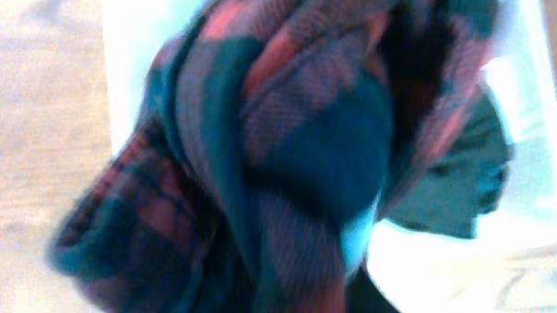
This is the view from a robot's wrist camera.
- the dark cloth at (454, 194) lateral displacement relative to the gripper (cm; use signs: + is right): 16
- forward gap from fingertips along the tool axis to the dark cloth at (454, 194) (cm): 18
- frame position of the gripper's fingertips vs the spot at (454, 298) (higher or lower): higher
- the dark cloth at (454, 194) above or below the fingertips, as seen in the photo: above
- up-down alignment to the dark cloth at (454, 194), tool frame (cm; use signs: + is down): 11
